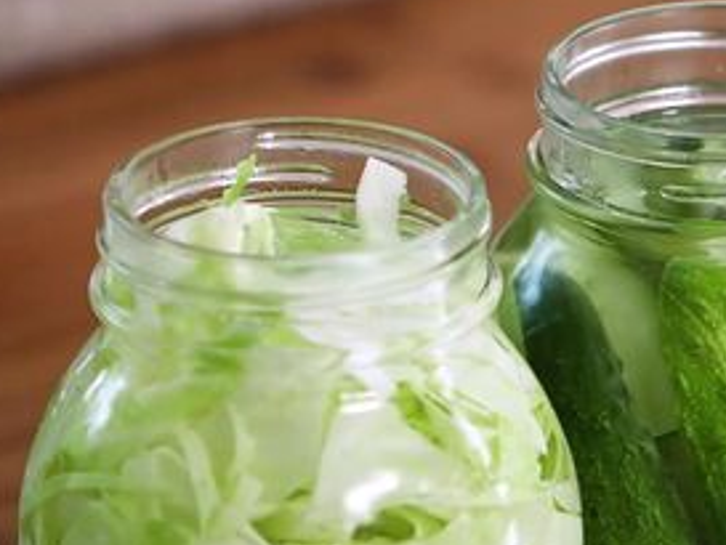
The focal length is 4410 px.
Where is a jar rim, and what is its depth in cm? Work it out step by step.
Position in the image: (285, 176)
Endpoints: (105, 206), (487, 206)
Size in pixels = 487 − 105 = 382 px
Physical size ≈ 7.1 cm
Distance from the camera = focal length × physical size / size in pixels = 4410 × 7.1 / 382 = 82.0 cm
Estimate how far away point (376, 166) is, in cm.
83.7
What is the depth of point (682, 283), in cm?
84.8
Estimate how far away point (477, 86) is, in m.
1.278
